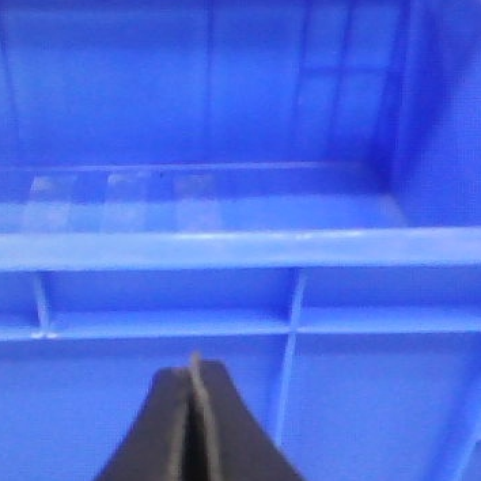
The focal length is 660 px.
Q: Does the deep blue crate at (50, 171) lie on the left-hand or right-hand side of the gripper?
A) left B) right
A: A
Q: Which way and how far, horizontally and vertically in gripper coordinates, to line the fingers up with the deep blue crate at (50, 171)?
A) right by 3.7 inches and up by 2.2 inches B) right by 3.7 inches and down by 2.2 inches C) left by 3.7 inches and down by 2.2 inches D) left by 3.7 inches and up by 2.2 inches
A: C
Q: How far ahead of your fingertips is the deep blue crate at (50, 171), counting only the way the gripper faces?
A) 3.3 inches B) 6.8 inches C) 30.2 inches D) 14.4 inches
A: D
